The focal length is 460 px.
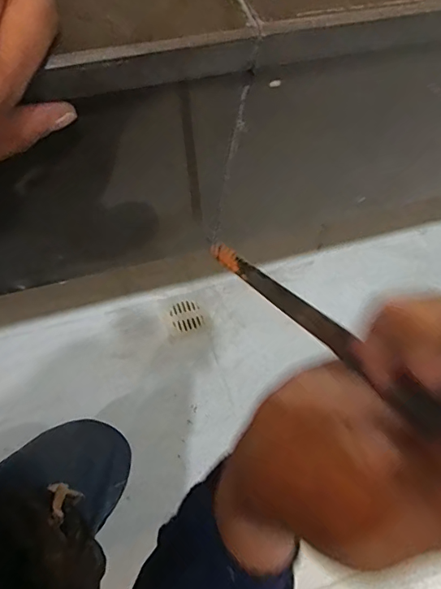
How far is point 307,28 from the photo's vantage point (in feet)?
0.67

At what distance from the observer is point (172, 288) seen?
105.7cm

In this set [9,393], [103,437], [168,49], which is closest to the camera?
[168,49]

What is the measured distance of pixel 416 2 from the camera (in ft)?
0.72

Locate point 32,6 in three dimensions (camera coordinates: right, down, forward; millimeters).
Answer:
(-72, -110, 164)

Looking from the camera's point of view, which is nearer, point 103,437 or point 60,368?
point 103,437

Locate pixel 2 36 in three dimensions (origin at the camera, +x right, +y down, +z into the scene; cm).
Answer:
(-7.8, -9.2, 15.3)

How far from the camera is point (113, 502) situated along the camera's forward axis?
653mm

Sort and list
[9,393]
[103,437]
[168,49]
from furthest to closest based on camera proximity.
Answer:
[9,393]
[103,437]
[168,49]

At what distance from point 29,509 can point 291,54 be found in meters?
0.45

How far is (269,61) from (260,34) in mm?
17

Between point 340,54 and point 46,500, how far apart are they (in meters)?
0.46

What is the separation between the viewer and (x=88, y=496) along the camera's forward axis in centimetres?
61.5

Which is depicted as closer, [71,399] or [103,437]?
[103,437]

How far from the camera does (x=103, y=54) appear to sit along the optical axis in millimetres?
181

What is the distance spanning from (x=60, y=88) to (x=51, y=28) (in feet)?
0.08

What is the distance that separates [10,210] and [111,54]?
0.404 ft

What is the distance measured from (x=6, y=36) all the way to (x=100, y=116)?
6.5cm

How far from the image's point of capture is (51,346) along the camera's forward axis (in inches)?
36.75

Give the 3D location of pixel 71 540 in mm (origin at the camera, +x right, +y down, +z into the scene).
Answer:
(-139, 227, 425)

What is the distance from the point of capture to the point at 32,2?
0.16 m

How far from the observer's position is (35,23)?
0.539 feet
